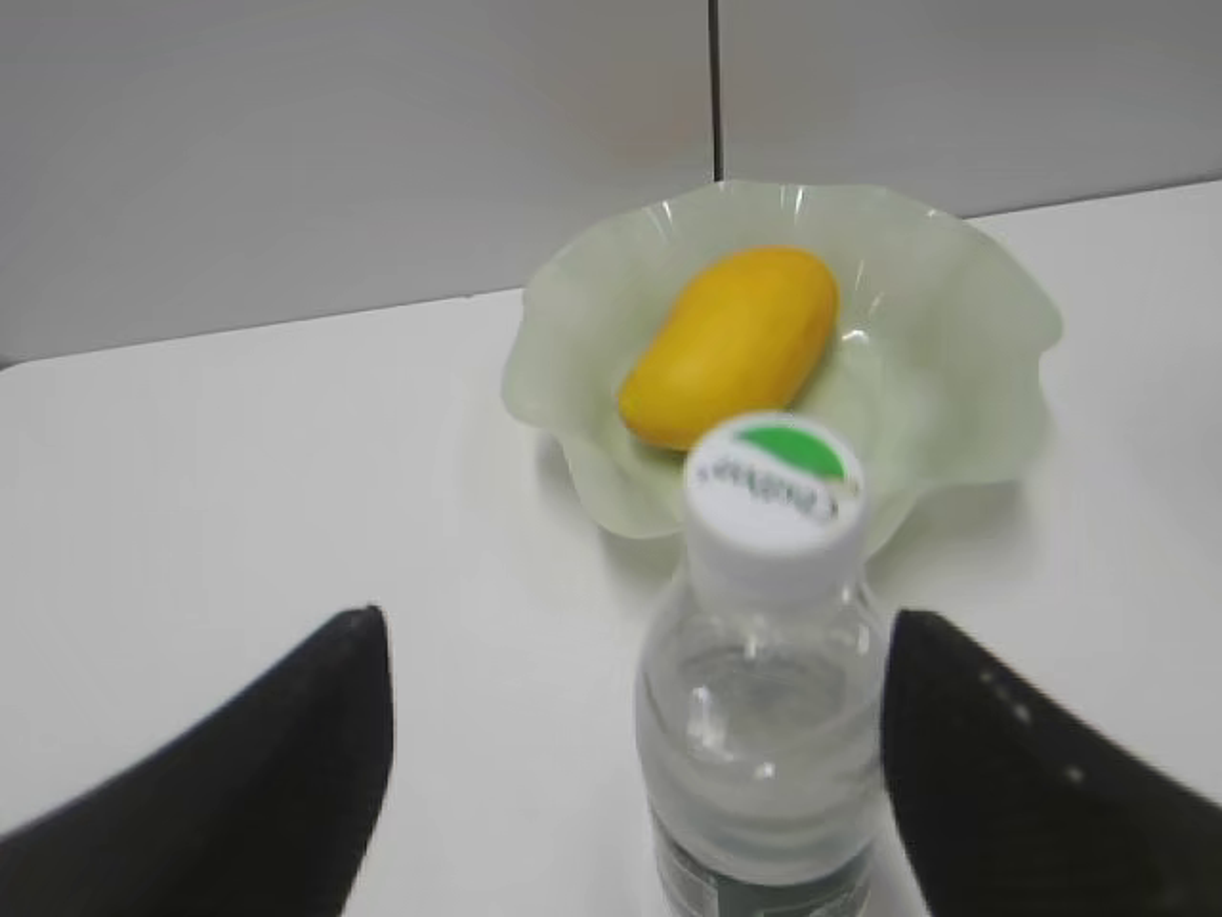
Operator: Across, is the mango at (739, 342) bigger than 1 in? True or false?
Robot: true
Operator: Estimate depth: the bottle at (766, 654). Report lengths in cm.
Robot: 18.4 cm
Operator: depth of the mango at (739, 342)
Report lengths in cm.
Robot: 36.3 cm
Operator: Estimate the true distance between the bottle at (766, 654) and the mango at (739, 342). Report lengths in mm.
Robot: 196 mm
